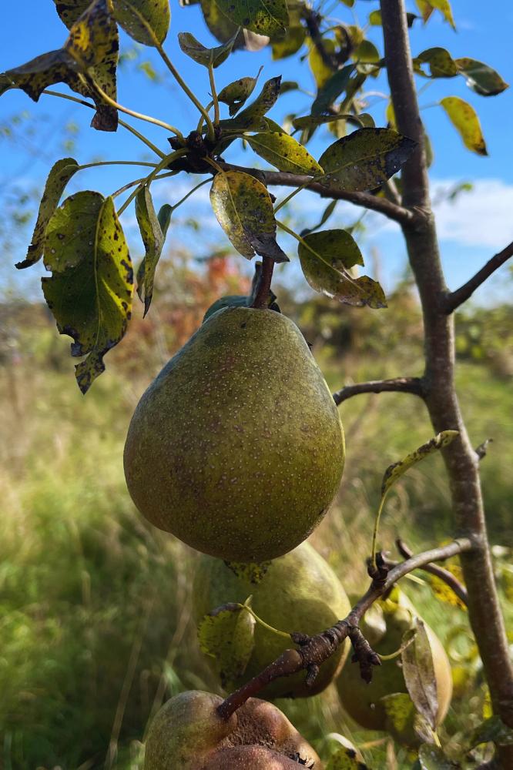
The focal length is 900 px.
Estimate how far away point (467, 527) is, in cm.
42.1
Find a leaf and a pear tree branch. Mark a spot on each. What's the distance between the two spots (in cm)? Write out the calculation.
Leaf: pixel (88, 279), depth ≈ 33.5 cm
Pear tree branch: pixel (340, 630), depth ≈ 33.1 cm
Difference in the image plane ≈ 16.0 cm
Depth difference = 33.5 − 33.1 = 0.4 cm
Distance = √(difference in the image plane² + depth difference²) = √(16.0² + 0.4²) = 16.0 cm
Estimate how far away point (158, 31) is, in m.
0.32
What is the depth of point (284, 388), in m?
0.33
